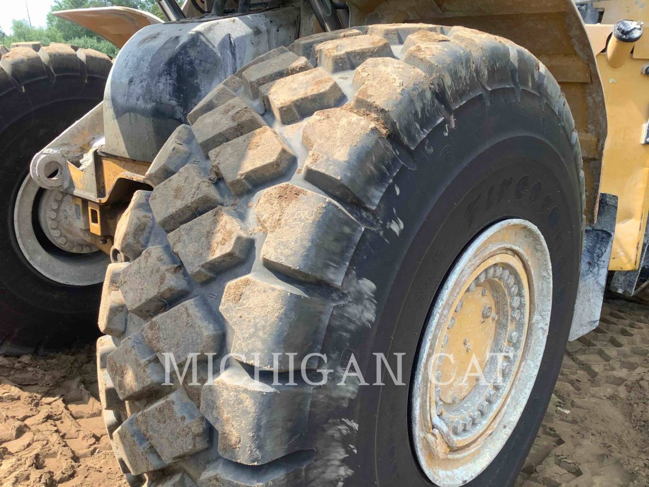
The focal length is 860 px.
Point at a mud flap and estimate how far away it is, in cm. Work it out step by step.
Location: (594, 268)
Edges: (574, 339), (609, 194)
Span in pixels = √((609 − 574)² + (339 − 194)²) = 149 px
Physical span ≈ 59.9 cm
Distance from the camera = focal length × physical span ÷ span in pixels = 860 × 59.9 ÷ 149 = 345.7 cm
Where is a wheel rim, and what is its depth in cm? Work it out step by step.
Location: (57, 251)
Edges: (16, 197), (89, 285)
Span in pixels = √((89 − 16)² + (285 − 197)²) = 114 px
Physical span ≈ 55.6 cm
Distance from the camera = focal length × physical span ÷ span in pixels = 860 × 55.6 ÷ 114 = 419.4 cm
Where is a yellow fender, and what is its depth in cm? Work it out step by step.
Location: (111, 20)
Edges: (52, 14), (162, 22)
Span in pixels = √((162 − 52)² + (22 − 14)²) = 110 px
Physical span ≈ 50.8 cm
Distance from the camera = focal length × physical span ÷ span in pixels = 860 × 50.8 ÷ 110 = 397.2 cm
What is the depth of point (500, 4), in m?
2.988
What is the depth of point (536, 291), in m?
2.956
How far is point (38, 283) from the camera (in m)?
4.145
